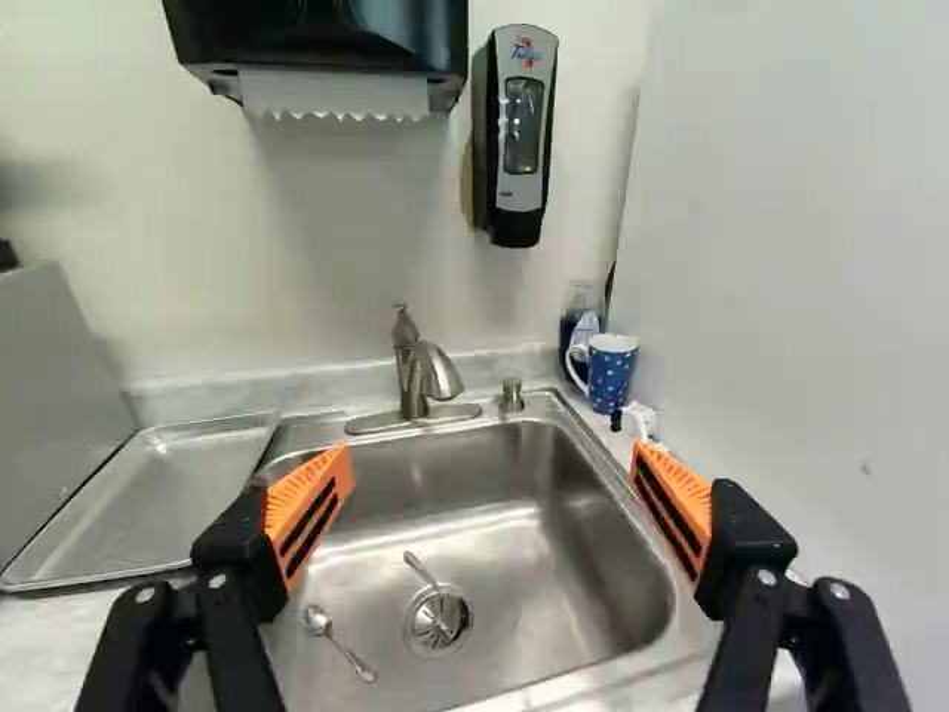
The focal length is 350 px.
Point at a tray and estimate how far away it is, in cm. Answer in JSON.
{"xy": [134, 522], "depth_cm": 46.7}
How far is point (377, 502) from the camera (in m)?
0.666
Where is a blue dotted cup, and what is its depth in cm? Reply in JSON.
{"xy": [611, 352], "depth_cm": 62.8}
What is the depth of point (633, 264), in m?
0.641
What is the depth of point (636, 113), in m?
0.632
